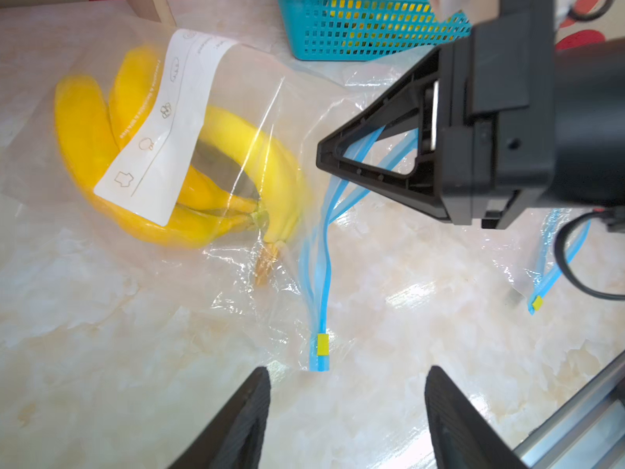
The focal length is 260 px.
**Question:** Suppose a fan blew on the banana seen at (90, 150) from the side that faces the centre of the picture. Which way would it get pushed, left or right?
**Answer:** left

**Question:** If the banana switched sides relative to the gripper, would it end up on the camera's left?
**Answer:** no

